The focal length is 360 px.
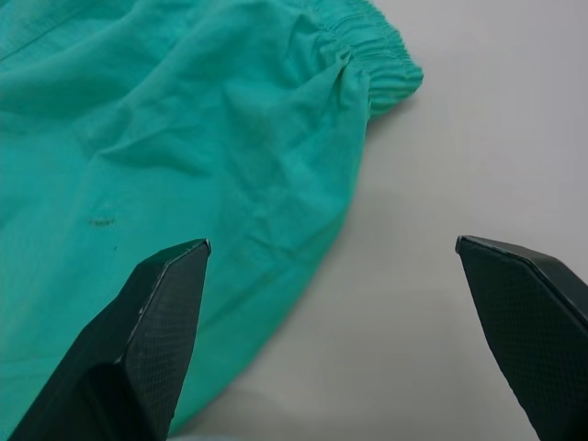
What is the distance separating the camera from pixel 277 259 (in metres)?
0.13

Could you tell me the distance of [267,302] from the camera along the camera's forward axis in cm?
13.3

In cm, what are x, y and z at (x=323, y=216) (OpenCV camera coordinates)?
(1.1, -0.1, 13.0)

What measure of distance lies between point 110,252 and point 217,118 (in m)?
0.07

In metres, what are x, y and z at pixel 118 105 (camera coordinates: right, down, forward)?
(-0.074, -0.048, 0.152)

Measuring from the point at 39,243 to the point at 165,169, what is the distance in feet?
0.20

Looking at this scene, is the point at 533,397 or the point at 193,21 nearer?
the point at 533,397

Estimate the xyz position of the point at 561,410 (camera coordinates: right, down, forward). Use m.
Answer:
(0.047, 0.034, 0.063)

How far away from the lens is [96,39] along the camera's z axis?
0.15m

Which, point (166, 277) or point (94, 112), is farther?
point (94, 112)

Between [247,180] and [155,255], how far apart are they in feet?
0.19

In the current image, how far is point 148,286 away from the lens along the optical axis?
6.8 centimetres

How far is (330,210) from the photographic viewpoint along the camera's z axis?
13.0 centimetres

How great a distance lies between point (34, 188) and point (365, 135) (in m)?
0.14

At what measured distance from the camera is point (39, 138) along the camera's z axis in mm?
160

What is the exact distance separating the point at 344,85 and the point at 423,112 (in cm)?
3.3

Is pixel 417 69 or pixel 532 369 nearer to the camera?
pixel 532 369

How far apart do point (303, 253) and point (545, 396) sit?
8.0 centimetres

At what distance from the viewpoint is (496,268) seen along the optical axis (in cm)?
8.2

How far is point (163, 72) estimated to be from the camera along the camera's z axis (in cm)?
14.1

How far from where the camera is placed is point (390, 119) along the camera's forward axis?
0.457 ft
